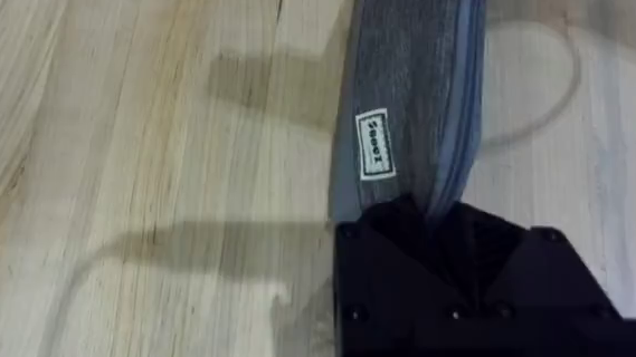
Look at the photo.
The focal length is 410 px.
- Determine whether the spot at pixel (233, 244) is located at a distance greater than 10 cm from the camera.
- yes
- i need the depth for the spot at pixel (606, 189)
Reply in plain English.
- The depth of the spot at pixel (606, 189) is 27.3 cm.
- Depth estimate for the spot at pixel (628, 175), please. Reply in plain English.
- The camera sees the spot at pixel (628, 175) at a depth of 27.7 cm.
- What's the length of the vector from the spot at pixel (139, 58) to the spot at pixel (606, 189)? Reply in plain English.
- The estimated distance from the spot at pixel (606, 189) to the spot at pixel (139, 58) is 32.3 cm.
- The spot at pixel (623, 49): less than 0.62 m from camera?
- yes
